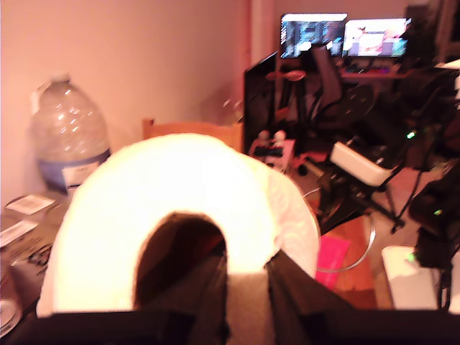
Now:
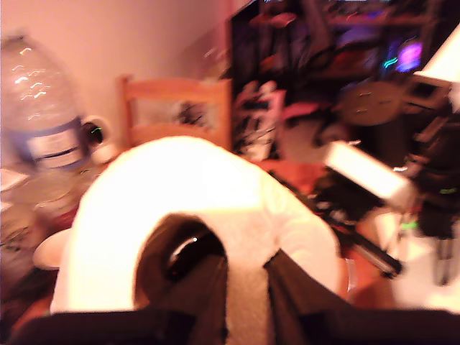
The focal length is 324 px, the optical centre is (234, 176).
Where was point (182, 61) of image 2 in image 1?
[202, 108]
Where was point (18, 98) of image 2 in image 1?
[58, 132]
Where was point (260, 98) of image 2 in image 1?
[273, 145]
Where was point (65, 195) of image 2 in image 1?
hidden
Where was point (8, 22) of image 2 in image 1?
[54, 68]
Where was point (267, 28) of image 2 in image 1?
[283, 81]
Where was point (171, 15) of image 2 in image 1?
[194, 68]
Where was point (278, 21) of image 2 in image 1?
[294, 75]
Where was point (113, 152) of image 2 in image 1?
hidden
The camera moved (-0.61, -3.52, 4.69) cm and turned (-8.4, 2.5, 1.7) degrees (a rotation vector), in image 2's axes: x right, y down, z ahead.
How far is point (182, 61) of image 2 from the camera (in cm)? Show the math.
In image 1: (202, 108)
Lens distortion: small
Without the rotation = (202, 108) rotated by (8.4, -2.5, -1.7) degrees = (183, 57)
Shift in y = 57 - 61 = -4 px, too small to triangulate
Depth by eye: about 152.7 cm
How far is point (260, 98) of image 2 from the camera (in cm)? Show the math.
In image 1: (273, 145)
Lens distortion: small
Without the rotation = (273, 145) rotated by (8.4, -2.5, -1.7) degrees = (258, 95)
Shift in y = 95 - 98 = -3 px, too small to triangulate
Depth by eye: about 235.9 cm
